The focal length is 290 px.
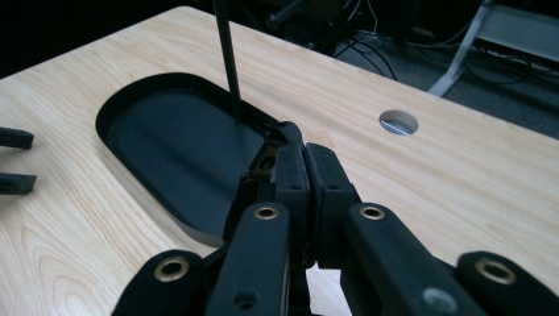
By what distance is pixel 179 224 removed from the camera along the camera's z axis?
25.9 cm

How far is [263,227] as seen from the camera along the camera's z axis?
0.065 m

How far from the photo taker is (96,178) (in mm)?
325

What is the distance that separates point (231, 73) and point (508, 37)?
151.9 cm

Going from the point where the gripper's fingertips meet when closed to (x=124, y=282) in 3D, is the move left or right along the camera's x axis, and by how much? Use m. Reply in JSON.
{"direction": "left", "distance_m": 0.143}

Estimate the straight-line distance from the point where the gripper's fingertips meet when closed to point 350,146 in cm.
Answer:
24.8

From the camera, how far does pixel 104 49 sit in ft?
1.726

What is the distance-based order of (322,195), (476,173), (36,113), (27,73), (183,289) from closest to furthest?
1. (183,289)
2. (322,195)
3. (476,173)
4. (36,113)
5. (27,73)

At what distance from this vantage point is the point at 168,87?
1.393ft

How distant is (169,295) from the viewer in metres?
0.050

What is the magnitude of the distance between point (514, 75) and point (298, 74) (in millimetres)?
1718

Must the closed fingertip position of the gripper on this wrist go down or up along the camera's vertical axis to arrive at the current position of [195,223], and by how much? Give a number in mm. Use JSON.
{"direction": "down", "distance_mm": 58}

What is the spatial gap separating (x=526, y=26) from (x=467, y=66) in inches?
16.04

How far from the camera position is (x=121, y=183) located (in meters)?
0.319

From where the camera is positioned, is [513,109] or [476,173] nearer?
[476,173]

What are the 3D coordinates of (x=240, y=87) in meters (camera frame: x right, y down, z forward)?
(-0.058, -0.107, 0.435)

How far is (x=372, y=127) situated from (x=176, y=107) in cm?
26.9

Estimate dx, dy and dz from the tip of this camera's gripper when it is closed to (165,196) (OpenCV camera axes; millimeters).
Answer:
(-129, 35, 190)

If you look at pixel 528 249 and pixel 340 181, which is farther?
pixel 528 249

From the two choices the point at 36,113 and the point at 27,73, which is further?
the point at 27,73

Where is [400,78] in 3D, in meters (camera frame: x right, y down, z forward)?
(0.664, -0.436, 1.566)

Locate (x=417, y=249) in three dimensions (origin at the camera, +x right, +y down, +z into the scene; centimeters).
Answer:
(2.8, 1.8, 5.7)

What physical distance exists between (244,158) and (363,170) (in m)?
0.136

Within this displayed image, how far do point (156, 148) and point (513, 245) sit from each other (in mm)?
388

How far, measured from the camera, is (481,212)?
0.933 ft

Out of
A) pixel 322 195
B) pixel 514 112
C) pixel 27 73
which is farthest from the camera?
pixel 514 112

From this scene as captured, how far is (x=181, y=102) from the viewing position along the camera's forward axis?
16.10 inches
